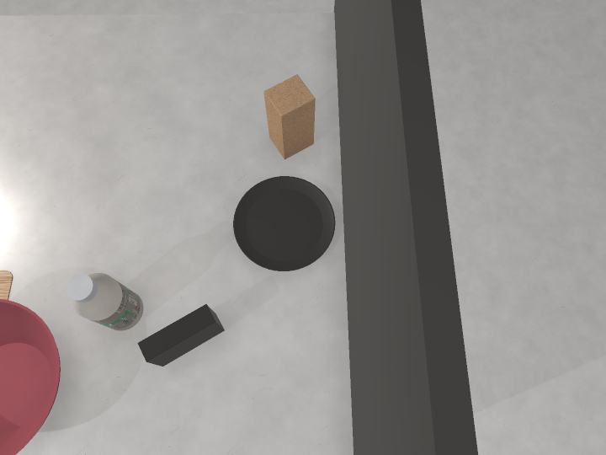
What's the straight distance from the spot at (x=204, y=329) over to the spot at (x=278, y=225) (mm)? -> 193 mm
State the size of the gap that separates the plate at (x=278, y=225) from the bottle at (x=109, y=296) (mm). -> 152 mm
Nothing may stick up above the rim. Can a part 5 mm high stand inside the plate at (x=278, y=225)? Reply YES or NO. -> YES
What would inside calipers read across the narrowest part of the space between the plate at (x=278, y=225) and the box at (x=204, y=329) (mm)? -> 87 mm
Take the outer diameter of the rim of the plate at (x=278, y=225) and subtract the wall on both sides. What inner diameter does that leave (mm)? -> 145 mm
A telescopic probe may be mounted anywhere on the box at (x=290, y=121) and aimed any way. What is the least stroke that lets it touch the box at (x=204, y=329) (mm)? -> 255 mm
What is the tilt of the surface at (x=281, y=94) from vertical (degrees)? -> 90 deg
